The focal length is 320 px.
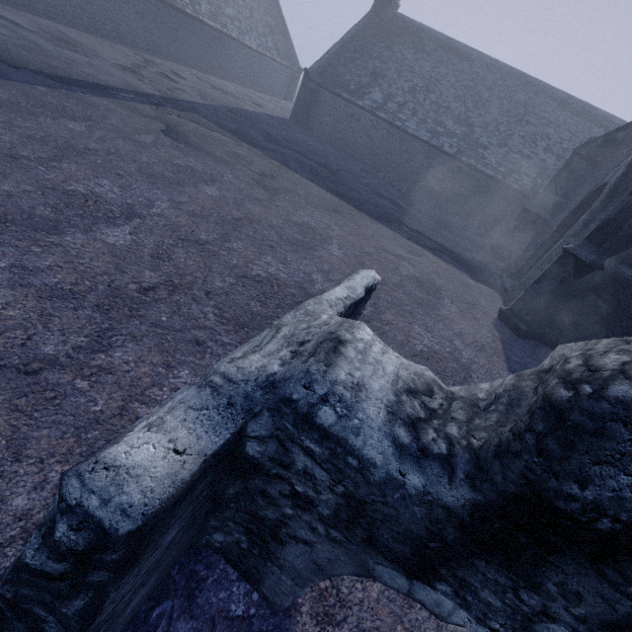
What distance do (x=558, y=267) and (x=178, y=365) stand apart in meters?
8.70

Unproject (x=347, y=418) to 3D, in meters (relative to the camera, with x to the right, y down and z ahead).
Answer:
(0.14, 0.45, 1.40)

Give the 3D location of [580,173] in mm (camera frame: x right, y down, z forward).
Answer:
(10345, -5588, 12375)

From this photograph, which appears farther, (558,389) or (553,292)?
(553,292)

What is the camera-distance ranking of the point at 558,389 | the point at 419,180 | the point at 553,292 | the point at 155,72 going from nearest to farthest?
1. the point at 558,389
2. the point at 553,292
3. the point at 155,72
4. the point at 419,180

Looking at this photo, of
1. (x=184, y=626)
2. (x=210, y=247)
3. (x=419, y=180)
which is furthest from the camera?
(x=419, y=180)

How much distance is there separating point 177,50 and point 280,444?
1151 inches

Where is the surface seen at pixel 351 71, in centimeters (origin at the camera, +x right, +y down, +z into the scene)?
(247, -1720, 2223)

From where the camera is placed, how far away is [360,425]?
142 cm

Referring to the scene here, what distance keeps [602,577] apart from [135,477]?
1.63 m

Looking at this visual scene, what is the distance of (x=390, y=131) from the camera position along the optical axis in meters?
21.4

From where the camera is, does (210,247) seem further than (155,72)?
No

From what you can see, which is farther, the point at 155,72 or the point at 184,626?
the point at 155,72

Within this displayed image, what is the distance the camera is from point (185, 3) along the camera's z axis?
67.9 ft

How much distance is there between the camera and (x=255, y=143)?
13.2m

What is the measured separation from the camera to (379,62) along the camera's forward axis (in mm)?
22438

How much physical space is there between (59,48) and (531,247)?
772 inches

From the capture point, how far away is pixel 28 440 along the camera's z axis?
2463mm

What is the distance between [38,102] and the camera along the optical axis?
24.3 ft

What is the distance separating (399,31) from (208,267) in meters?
28.2

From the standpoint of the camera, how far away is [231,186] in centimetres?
838

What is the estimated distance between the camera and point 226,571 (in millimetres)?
2354

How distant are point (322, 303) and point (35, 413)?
2.56 metres
